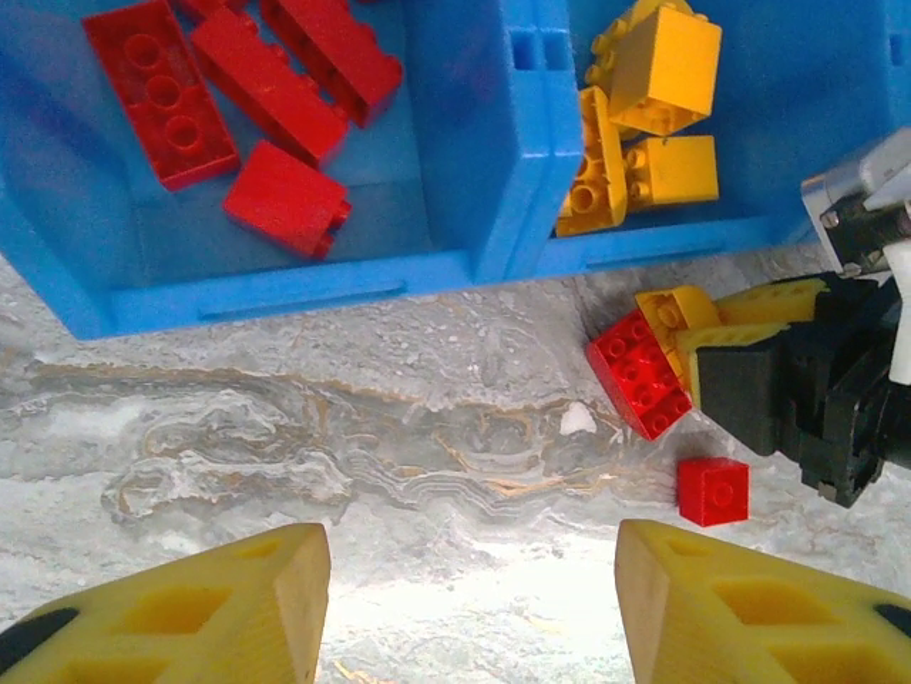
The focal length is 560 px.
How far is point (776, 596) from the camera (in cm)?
7.0
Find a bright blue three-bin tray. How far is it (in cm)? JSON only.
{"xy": [460, 178], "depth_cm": 21.6}
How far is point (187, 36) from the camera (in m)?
0.230
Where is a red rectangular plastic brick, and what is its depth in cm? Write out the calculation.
Location: (137, 42)
Endpoints: (126, 109), (200, 75)
Apparent size = sqrt((200 - 126)**2 + (109 - 75)**2) = 81 px
Physical size ~ 3.1 cm
Depth = focal length * physical size / apparent size = 560 * 3.1 / 81 = 21.4 cm
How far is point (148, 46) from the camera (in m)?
0.214
